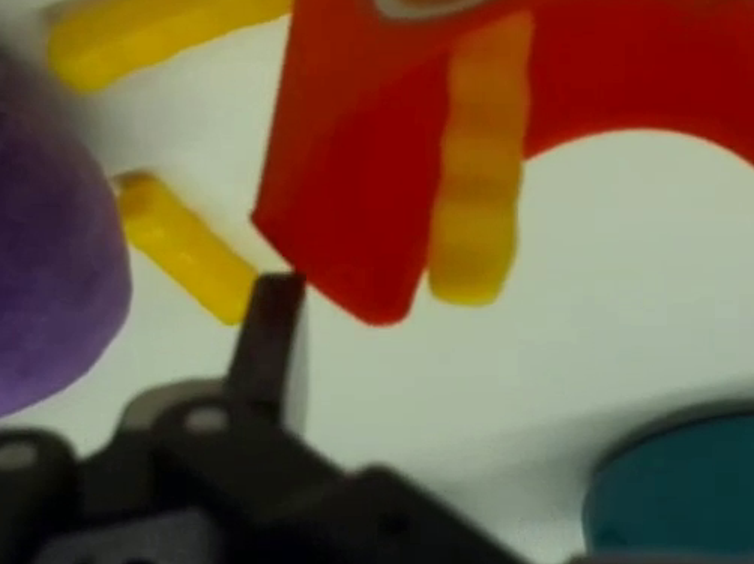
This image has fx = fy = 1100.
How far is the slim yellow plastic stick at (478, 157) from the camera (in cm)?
16.5
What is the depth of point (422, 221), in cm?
17.8
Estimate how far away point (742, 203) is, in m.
0.276
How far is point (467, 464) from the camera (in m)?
0.387
